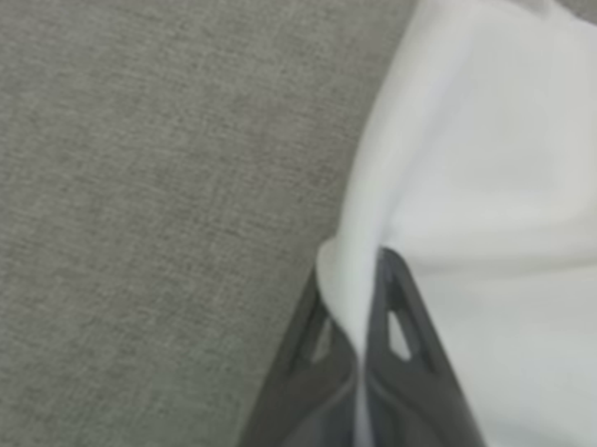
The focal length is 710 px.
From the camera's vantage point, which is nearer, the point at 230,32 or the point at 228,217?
the point at 228,217

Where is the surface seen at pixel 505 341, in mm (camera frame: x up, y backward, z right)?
(-23, -133, 40)

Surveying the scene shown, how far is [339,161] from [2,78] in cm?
8.4

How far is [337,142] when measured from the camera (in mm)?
168

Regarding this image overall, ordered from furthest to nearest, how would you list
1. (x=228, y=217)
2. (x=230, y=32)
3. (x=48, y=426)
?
1. (x=230, y=32)
2. (x=228, y=217)
3. (x=48, y=426)

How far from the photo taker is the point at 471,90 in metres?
0.14

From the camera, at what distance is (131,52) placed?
178 millimetres

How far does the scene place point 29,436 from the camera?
0.448 ft

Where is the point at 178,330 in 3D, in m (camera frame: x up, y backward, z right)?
(-0.022, -0.146, -0.024)

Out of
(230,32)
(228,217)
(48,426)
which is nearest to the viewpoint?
(48,426)

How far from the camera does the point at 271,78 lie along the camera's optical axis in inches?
6.95

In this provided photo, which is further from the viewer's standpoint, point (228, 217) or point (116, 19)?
point (116, 19)

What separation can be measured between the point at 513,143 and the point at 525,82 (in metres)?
0.01

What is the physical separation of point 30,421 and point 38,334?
17 mm

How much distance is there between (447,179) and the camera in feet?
0.45

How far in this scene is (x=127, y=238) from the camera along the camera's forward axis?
0.508ft

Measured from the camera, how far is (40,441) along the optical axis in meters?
0.14

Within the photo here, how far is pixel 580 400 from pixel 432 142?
58 millimetres

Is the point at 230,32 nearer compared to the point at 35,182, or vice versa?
the point at 35,182

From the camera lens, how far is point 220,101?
17.2cm

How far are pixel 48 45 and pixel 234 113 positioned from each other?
5.1cm

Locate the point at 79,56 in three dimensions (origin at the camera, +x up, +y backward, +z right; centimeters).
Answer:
(4.2, -17.7, -5.4)
